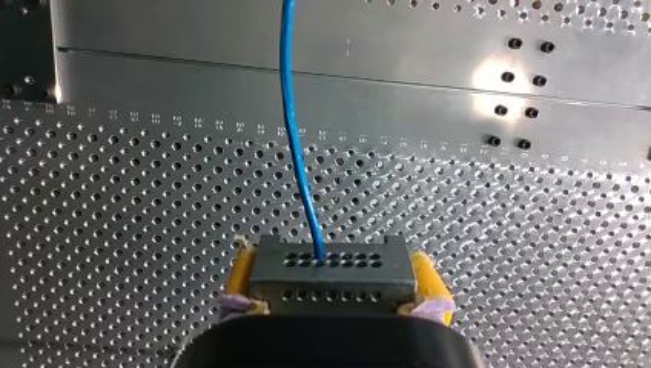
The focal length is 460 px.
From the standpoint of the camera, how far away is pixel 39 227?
47.7 cm

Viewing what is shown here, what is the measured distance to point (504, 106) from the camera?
1.442ft

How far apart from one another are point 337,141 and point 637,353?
1.397ft

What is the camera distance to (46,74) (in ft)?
1.391

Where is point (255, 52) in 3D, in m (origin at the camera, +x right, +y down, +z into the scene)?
(-0.066, -0.132, 0.424)

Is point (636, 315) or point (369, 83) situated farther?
point (636, 315)

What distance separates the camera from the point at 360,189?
1.529 feet

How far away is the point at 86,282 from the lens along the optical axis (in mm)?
495

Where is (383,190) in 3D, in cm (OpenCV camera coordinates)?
(5.6, -0.6, 46.6)

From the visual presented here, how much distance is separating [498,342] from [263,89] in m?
0.377

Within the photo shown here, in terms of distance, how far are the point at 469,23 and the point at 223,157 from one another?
0.854 feet

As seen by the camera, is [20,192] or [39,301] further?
[39,301]

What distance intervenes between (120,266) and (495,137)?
1.328 ft

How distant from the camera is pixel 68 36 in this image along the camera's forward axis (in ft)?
1.373

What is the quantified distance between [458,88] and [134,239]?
35.8cm

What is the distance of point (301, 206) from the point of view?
1.545 ft

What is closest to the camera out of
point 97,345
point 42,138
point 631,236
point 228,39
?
point 228,39

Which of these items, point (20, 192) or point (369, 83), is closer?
point (369, 83)

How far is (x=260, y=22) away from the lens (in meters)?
0.416

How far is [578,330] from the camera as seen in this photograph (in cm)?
52.0

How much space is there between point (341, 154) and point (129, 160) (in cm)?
20.8

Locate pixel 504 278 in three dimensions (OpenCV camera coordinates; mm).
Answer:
(191, 88, 500)

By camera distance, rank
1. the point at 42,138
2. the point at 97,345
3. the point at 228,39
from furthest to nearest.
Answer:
the point at 97,345 → the point at 42,138 → the point at 228,39
